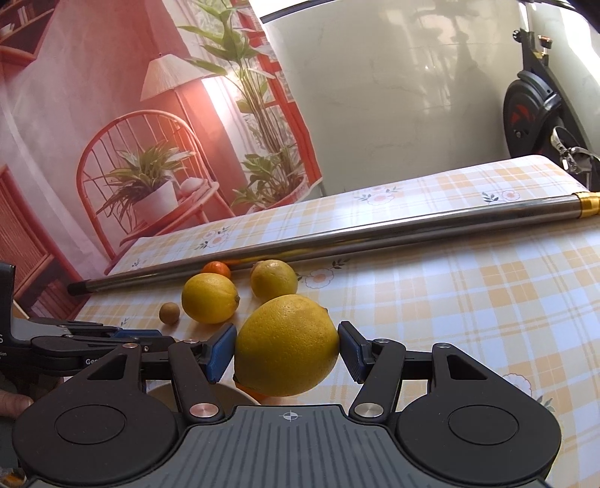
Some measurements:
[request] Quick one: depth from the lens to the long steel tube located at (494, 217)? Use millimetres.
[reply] 226
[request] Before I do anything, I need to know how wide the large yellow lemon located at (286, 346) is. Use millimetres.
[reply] 46
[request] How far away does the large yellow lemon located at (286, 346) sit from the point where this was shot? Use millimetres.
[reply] 113
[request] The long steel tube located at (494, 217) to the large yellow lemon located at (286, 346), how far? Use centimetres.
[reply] 25.5
